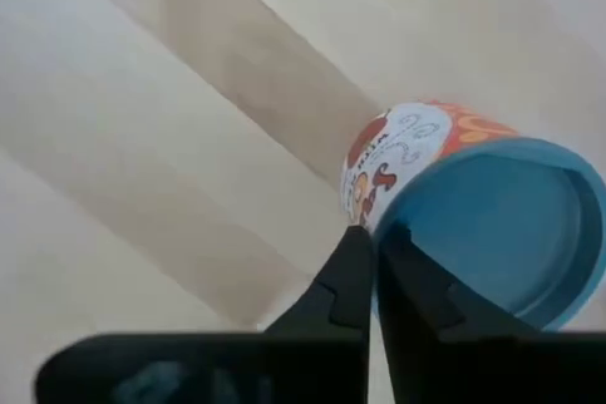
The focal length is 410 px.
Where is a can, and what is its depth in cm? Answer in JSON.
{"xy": [497, 197], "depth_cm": 11.8}
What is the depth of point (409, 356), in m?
0.077
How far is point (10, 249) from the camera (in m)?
0.209
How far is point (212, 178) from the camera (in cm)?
20.7
